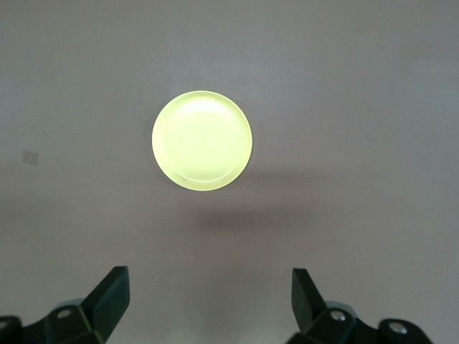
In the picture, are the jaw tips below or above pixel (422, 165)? below
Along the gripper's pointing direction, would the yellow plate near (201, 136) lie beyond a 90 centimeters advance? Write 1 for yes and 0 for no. 0
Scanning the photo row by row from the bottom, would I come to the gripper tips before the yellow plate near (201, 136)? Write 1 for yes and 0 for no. 1
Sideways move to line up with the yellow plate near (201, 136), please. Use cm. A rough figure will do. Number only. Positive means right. -4
